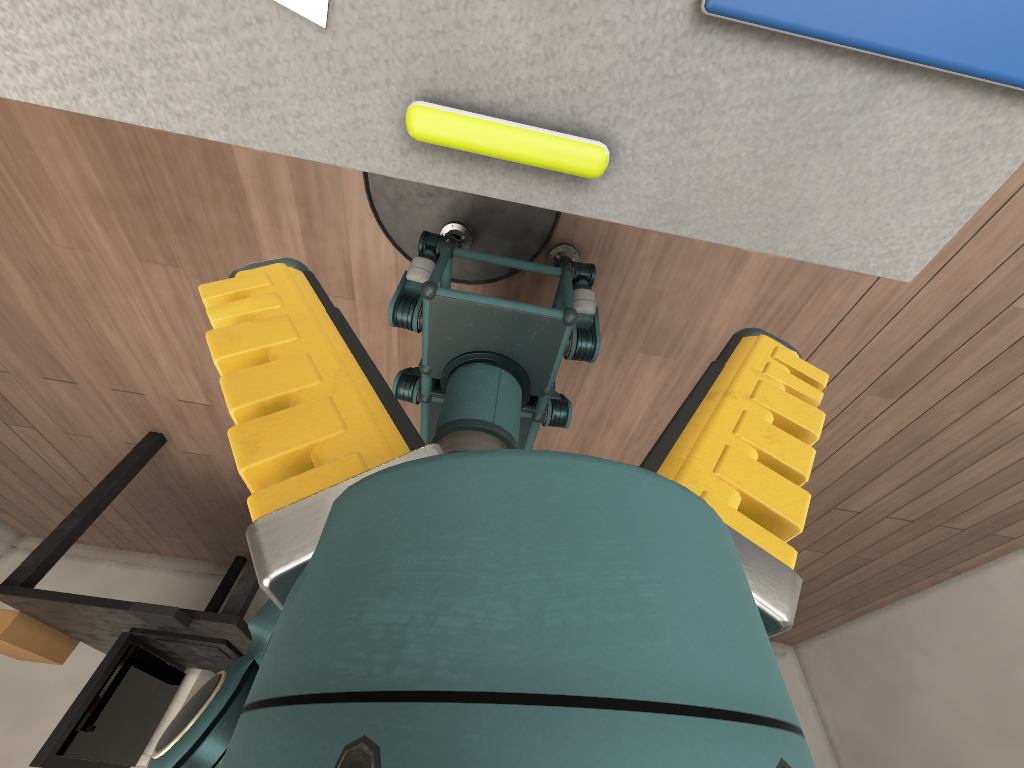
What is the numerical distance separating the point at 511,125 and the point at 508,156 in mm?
22

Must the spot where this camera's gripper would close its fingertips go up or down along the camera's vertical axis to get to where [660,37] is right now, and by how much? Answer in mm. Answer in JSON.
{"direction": "up", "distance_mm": 238}

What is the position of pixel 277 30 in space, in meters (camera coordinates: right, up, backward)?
(-0.178, 0.268, -0.302)

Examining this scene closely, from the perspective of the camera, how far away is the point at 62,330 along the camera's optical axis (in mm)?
1519

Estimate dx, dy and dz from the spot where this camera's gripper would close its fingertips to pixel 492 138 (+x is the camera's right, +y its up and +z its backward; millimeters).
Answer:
(-19, 182, -200)

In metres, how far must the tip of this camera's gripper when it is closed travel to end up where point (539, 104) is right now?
0.294

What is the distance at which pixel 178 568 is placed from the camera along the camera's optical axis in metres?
2.915

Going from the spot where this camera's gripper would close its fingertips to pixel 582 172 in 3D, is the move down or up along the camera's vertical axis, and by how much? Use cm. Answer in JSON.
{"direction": "up", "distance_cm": 16.2}

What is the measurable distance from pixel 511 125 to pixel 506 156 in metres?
0.022

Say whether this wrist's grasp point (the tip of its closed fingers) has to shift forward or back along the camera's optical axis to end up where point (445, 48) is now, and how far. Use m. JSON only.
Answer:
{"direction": "forward", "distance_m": 0.184}

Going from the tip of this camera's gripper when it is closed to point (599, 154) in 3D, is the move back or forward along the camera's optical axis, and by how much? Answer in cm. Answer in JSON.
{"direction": "forward", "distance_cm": 20.4}

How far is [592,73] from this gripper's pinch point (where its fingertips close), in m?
0.299

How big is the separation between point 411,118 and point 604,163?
0.158 metres

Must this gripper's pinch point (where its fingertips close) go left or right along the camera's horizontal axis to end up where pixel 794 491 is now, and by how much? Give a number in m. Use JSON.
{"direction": "right", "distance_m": 0.046}

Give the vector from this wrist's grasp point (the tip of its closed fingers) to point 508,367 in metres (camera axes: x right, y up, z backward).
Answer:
(-0.011, 0.020, -0.695)

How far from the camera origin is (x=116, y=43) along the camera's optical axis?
31.4 centimetres

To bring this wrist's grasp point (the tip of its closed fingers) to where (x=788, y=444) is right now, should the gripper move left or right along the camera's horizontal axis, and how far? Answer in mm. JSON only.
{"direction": "right", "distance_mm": 51}

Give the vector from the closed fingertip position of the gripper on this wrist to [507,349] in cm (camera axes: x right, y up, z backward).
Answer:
(-1.3, 5.5, -67.9)

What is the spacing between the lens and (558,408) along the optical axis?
3.336 ft

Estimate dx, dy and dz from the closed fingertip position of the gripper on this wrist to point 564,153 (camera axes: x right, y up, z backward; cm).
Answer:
(3.9, 17.2, -20.4)
